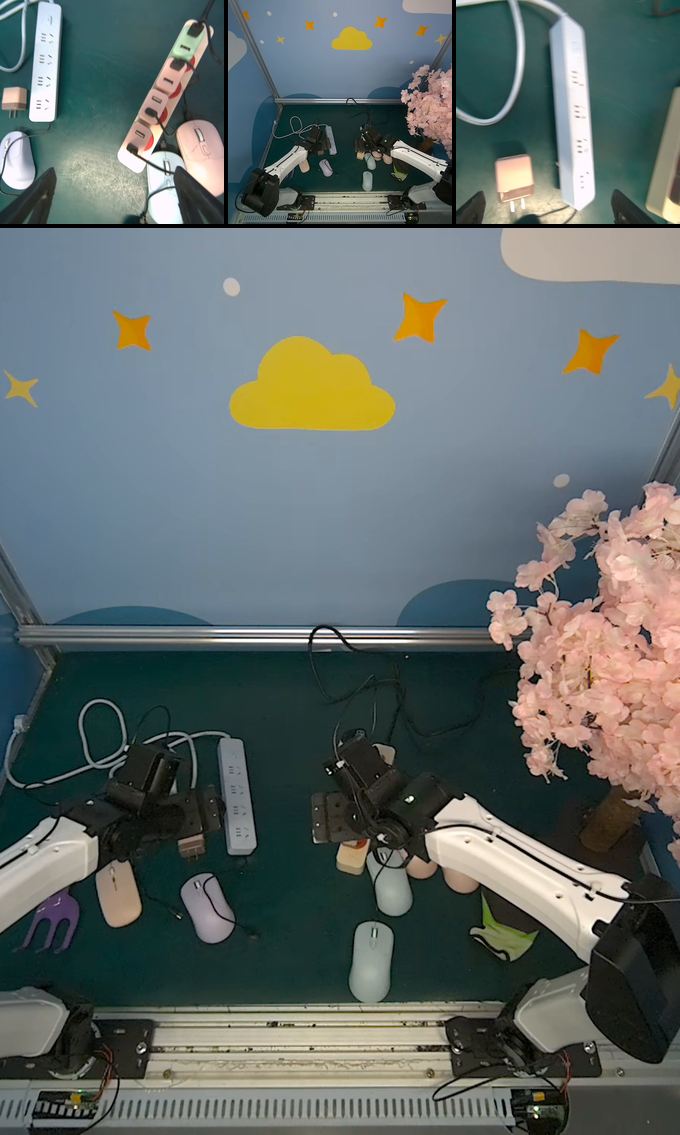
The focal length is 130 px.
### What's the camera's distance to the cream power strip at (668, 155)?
25.7 cm

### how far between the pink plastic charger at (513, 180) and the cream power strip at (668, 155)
27.3 cm

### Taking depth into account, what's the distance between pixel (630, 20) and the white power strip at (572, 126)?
23.7 cm

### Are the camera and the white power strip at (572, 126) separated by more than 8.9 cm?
yes

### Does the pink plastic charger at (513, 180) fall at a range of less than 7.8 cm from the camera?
no

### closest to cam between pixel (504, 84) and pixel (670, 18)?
pixel (504, 84)

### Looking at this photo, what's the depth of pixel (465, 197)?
12.5 cm

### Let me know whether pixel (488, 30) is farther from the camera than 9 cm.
yes

